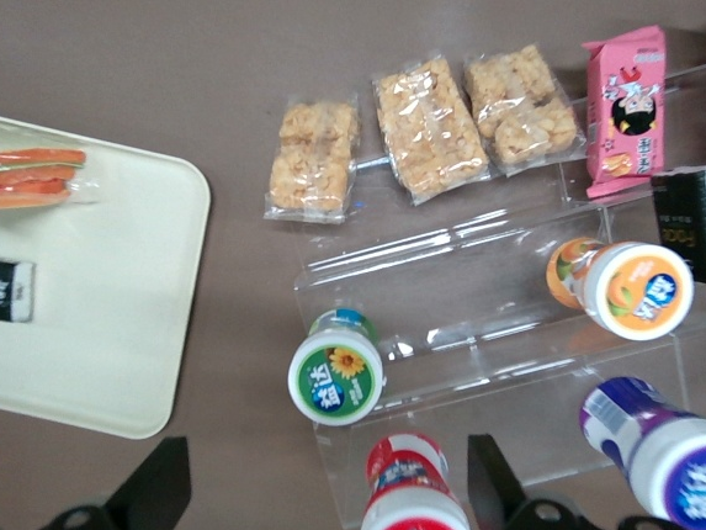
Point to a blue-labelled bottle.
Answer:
(673,454)

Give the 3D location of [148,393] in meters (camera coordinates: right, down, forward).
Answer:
(-0.194, 0.123, 0.450)

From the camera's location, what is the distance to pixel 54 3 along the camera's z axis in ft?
1.380

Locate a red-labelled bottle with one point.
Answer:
(414, 523)

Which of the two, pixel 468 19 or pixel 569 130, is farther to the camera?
pixel 468 19

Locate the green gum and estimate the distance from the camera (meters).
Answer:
(334,372), 0.270 meters

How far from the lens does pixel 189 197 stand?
16.97 inches

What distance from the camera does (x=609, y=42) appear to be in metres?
0.349

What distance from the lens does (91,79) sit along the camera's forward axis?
1.398 feet

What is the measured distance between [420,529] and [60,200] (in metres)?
0.405

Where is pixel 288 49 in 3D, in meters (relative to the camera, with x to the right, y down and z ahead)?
(-0.056, -0.187, 0.417)

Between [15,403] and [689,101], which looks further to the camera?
[15,403]

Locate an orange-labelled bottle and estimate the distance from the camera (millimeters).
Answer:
(622, 287), 259 millimeters

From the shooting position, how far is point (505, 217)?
0.422m

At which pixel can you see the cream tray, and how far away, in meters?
(100, 301), 0.444 meters

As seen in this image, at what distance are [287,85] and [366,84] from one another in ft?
0.227

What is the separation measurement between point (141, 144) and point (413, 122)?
243mm

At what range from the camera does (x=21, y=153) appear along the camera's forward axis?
1.240 ft

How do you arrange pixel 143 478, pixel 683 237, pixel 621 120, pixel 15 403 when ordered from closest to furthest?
pixel 143 478 → pixel 683 237 → pixel 621 120 → pixel 15 403

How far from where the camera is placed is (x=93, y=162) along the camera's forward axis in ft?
1.415

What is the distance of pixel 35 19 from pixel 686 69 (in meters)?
0.570

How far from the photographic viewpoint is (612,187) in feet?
1.193
